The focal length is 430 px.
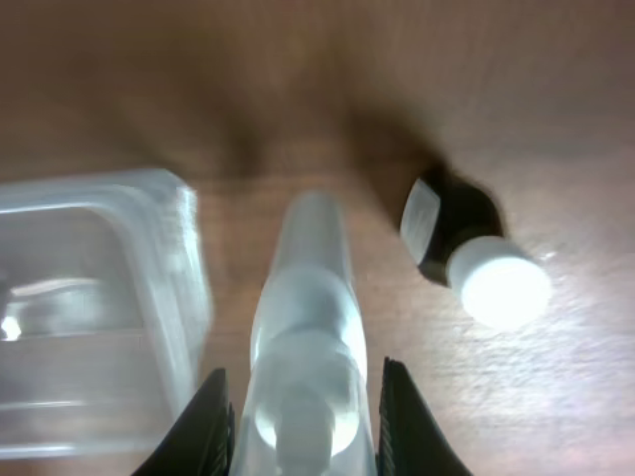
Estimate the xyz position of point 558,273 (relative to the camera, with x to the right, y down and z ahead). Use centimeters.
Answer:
(15.6, 2.3, 29.3)

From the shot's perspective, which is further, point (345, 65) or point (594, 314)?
point (594, 314)

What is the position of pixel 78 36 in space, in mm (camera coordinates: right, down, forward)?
(-141, -119, 240)

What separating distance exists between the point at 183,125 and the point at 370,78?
4.53 inches

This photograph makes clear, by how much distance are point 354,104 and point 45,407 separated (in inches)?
13.17

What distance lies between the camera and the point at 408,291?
296mm

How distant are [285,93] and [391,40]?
0.07 m

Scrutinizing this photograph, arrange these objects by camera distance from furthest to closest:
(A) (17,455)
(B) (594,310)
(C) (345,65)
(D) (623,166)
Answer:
(A) (17,455), (B) (594,310), (D) (623,166), (C) (345,65)

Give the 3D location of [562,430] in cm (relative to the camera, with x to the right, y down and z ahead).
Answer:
(18.1, 14.3, 33.5)

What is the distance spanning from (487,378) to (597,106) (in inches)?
7.49

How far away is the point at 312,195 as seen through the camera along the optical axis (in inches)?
10.74

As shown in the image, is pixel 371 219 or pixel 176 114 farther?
pixel 371 219

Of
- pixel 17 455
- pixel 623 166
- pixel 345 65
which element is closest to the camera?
pixel 345 65

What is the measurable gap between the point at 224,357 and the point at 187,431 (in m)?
0.26

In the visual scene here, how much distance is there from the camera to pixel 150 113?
0.839 feet

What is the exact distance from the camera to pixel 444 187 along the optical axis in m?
0.23

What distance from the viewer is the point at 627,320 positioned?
0.30 metres

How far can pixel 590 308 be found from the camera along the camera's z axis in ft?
0.99

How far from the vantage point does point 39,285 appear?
0.965 ft

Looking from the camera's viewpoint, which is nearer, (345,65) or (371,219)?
(345,65)

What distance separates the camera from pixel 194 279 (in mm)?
292

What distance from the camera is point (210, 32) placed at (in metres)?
0.24

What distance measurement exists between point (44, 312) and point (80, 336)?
3.1 cm
